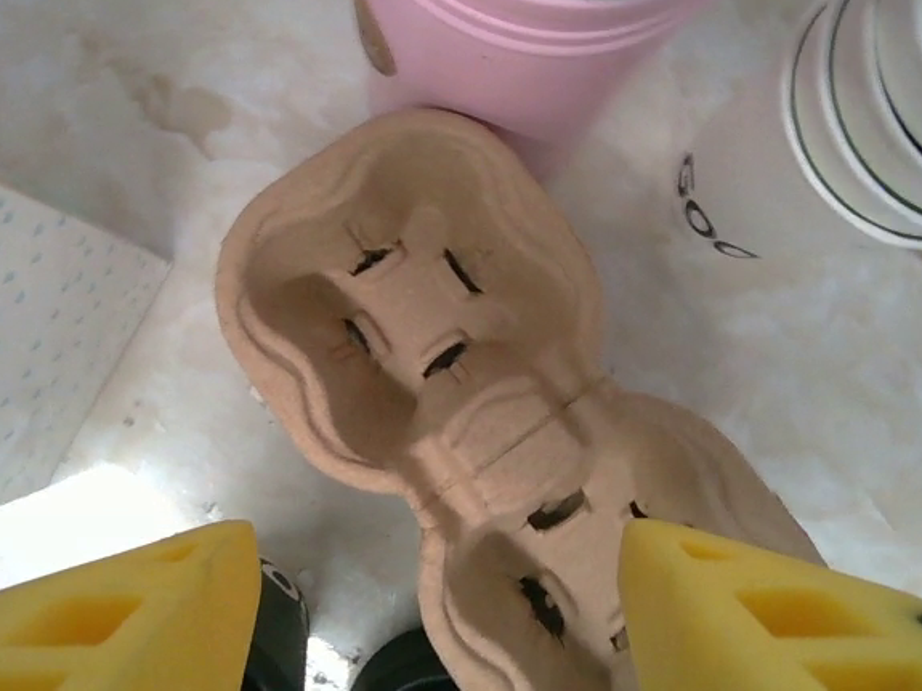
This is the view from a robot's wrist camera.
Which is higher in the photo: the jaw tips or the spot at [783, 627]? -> the jaw tips
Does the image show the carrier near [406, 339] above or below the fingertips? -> above
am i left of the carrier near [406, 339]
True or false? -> false
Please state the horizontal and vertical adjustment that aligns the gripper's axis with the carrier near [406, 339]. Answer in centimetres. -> left: 1.1 cm and down: 3.6 cm
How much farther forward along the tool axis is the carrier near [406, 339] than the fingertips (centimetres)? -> 13.5 cm
